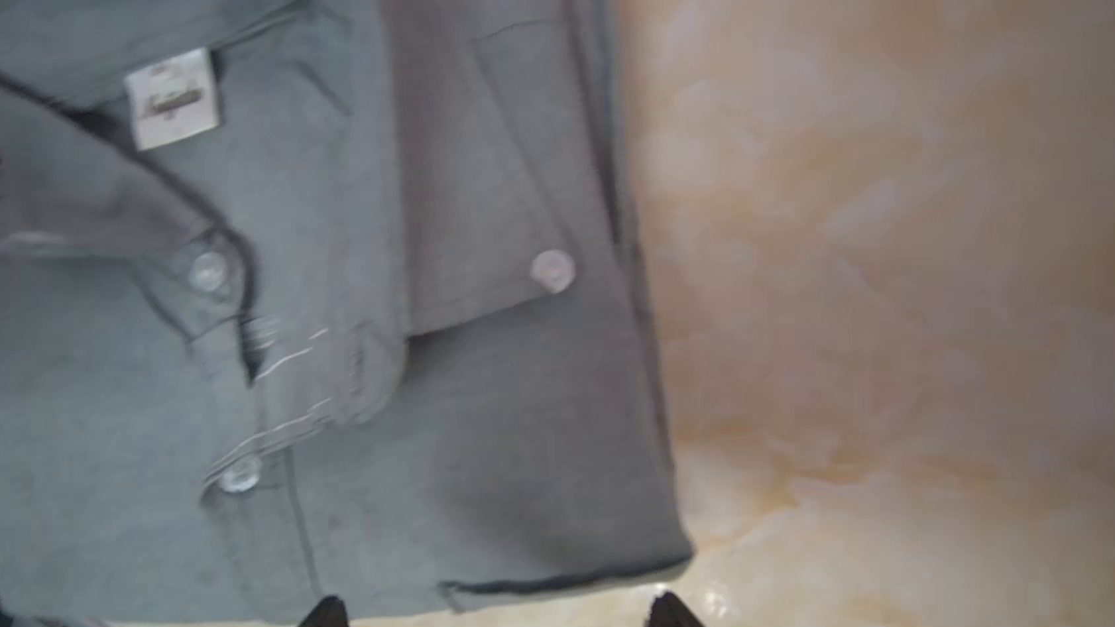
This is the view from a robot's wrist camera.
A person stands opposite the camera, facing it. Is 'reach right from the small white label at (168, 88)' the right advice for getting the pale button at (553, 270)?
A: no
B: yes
A
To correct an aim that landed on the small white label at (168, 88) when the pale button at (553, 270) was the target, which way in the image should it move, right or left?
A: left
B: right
B
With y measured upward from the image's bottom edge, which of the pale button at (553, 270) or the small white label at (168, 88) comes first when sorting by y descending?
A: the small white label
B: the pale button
A
